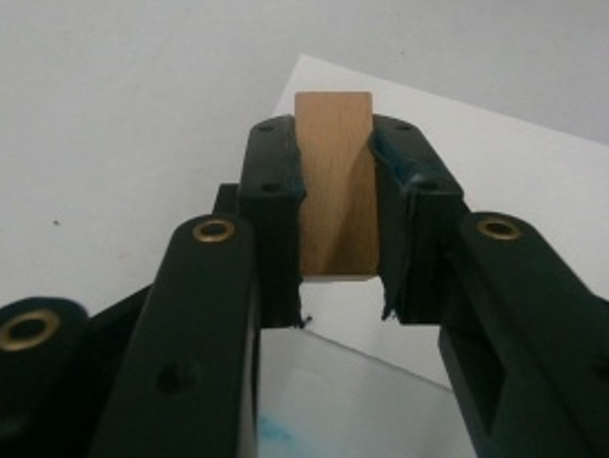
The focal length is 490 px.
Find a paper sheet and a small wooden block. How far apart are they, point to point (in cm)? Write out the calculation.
Paper sheet: at (603, 197), depth: about 16.8 cm
Small wooden block: at (333, 115), depth: about 10.8 cm
Offset across the image: about 10.0 cm
Depth offset = 16.8 - 10.8 = 6.0 cm
Distance = sqrt(offset across the image^2 + depth offset^2) = sqrt(10.0^2 + 6.0^2) = 11.7 cm
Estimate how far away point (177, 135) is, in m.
0.19
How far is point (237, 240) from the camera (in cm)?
7.5
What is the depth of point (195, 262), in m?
0.07
